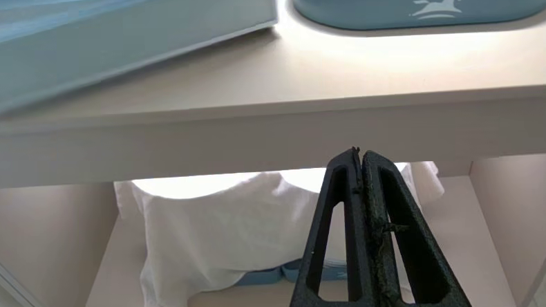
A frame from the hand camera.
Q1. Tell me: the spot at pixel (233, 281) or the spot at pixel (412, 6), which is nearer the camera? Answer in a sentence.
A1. The nearer one is the spot at pixel (412, 6).

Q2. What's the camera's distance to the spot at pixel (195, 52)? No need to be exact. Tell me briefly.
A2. Maybe 54 cm.

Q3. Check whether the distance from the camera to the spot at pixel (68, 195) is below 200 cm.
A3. Yes

